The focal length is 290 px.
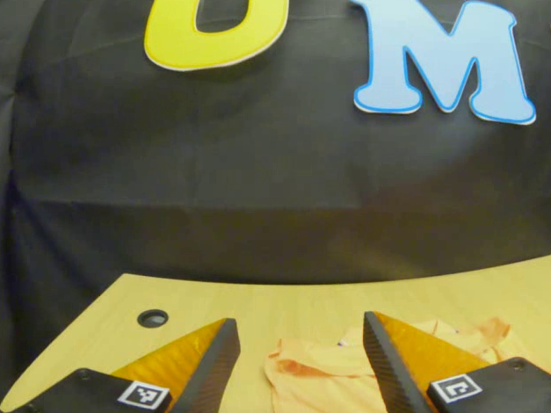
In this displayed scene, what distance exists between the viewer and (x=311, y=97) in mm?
446

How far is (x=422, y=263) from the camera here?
498mm

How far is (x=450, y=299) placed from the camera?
1.377 feet

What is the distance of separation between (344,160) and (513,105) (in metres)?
0.391

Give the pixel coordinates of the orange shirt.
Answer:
(323,411)

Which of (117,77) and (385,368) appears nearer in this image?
(385,368)

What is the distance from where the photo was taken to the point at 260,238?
50.4 centimetres

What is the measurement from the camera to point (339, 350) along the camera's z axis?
1.084 ft

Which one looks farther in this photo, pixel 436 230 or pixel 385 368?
pixel 436 230

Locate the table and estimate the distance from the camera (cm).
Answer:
(228, 305), 46.0 cm

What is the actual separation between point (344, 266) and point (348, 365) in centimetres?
23.3

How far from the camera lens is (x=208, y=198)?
1.626 feet

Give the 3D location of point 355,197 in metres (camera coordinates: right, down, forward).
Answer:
(0.136, -0.018, 0.465)

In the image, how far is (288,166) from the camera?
46.8 cm

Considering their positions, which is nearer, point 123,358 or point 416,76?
point 123,358

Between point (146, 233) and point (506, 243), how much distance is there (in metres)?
0.797

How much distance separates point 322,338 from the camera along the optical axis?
1.211ft

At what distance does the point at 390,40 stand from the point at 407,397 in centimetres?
56.5

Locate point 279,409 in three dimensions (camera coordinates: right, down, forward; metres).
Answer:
(-0.002, 0.254, 0.233)
